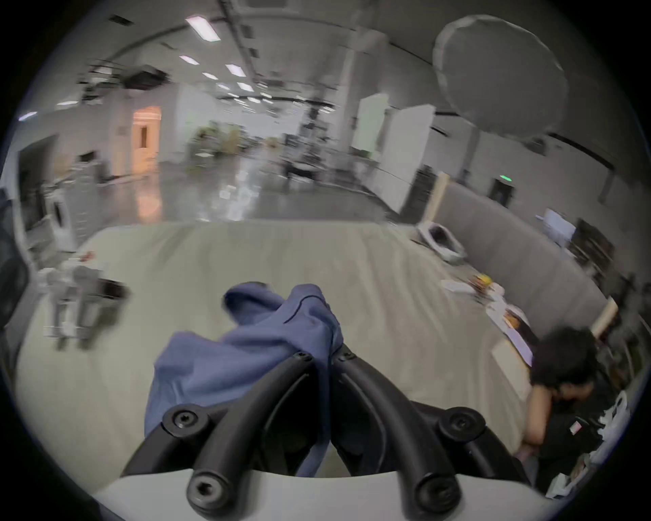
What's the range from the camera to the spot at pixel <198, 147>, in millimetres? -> Approx. 4474 millimetres
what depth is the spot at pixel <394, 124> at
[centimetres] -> Approx. 276.5 centimetres
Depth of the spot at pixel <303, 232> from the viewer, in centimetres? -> Approx. 80.2 centimetres
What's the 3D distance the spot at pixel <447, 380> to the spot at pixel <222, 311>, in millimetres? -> Approx. 549 millimetres
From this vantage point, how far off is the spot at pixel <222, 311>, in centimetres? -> Approx. 39.9 centimetres
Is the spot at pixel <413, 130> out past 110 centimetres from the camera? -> Yes
